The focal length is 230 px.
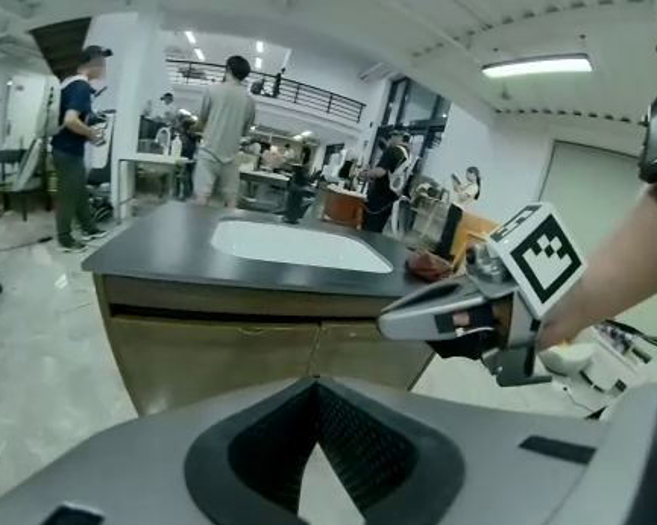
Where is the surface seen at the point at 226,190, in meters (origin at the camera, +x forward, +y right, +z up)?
(1.821, -0.865, 0.625)

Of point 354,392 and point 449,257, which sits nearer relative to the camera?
point 354,392

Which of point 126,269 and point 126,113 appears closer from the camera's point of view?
point 126,269

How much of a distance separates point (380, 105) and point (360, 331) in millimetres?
7045

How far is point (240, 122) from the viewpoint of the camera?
1600mm

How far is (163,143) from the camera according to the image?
2.209 meters

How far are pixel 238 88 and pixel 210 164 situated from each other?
0.654 meters

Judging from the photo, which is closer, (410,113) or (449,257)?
(449,257)

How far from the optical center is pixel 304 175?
2.230 ft

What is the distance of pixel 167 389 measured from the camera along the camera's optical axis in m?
0.376

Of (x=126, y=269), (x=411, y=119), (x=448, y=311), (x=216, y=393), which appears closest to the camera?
(x=448, y=311)

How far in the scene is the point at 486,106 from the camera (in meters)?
3.123

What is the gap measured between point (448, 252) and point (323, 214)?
2.081m

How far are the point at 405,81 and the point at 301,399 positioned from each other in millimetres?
7658

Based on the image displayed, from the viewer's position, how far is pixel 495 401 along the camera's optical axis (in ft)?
3.847

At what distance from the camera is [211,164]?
1624 millimetres

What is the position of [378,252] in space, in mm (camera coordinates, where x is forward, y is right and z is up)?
(662, 145, 29)

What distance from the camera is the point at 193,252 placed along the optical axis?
0.373 m

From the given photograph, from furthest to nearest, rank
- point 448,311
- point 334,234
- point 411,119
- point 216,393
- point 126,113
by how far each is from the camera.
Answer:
point 411,119 → point 126,113 → point 334,234 → point 216,393 → point 448,311

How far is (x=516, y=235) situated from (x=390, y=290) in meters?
0.305

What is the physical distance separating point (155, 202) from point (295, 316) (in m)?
2.852

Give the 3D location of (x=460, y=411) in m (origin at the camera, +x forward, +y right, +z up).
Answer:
(0.066, 0.046, -0.051)

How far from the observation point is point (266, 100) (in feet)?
16.256
